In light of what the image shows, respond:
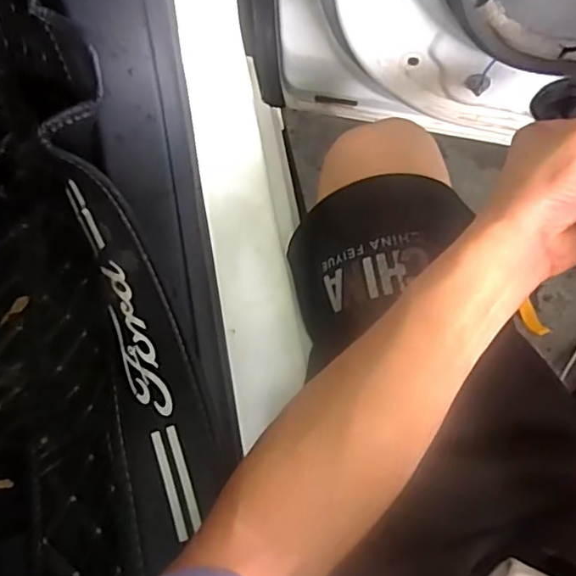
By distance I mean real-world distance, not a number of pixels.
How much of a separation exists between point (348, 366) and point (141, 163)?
251mm

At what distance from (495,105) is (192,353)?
1.094 ft

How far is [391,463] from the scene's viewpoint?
1.065ft

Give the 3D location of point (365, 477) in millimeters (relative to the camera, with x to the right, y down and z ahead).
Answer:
(42, 105, 320)

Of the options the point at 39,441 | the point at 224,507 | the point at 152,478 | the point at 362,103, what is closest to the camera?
the point at 224,507

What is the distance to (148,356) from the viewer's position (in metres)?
0.407

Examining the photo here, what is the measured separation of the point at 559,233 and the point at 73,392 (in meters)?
0.366

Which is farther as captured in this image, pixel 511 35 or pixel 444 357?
pixel 511 35

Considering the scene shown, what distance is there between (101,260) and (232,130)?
0.593 ft

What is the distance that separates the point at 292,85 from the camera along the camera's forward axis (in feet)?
2.085

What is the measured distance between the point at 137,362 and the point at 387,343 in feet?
0.587

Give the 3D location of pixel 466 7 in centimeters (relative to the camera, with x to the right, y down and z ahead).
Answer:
(11.3, -17.8, 37.1)

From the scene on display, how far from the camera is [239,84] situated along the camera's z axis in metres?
0.527

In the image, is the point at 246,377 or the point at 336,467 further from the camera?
the point at 246,377

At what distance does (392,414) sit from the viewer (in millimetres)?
326

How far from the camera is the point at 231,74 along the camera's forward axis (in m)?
0.521

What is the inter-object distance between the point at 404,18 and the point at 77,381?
380 millimetres

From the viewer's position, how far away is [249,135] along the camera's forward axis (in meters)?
0.538

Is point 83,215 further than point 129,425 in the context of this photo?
Yes

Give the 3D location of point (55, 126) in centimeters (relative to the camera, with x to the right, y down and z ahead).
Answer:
(-17.9, -12.3, 43.9)

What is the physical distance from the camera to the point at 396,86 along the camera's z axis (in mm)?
508

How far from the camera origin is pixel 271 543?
30.5 cm

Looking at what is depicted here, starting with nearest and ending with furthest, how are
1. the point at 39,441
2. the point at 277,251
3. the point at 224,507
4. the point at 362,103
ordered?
the point at 224,507 → the point at 39,441 → the point at 277,251 → the point at 362,103
